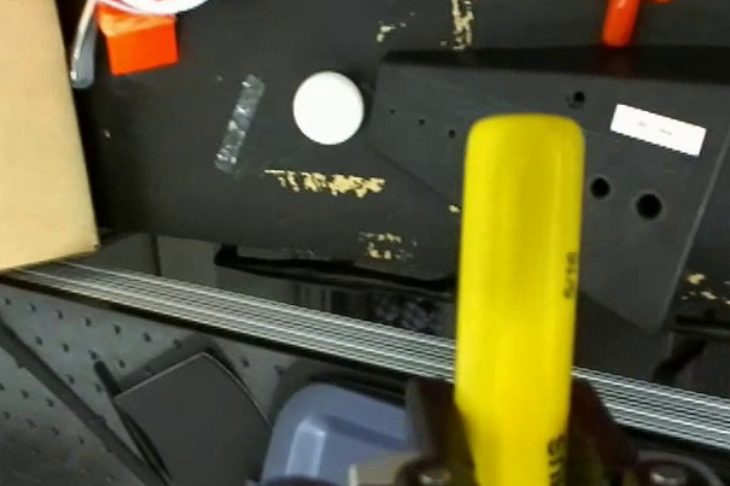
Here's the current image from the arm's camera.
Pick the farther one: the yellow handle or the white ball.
The white ball.
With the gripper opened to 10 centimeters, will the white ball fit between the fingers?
Yes.
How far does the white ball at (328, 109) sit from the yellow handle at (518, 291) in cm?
37.7 centimeters.
